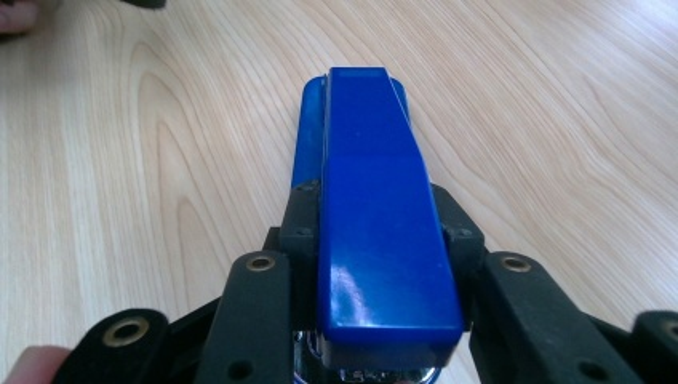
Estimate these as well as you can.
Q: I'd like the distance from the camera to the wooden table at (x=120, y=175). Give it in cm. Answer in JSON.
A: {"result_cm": 16.3}
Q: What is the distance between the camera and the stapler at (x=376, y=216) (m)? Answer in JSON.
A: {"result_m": 0.079}
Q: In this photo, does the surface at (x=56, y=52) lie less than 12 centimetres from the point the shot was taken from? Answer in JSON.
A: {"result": false}
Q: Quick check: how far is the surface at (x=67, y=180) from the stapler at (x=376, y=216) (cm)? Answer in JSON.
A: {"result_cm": 15.9}
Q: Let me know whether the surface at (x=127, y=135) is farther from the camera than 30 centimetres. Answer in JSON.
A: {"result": false}
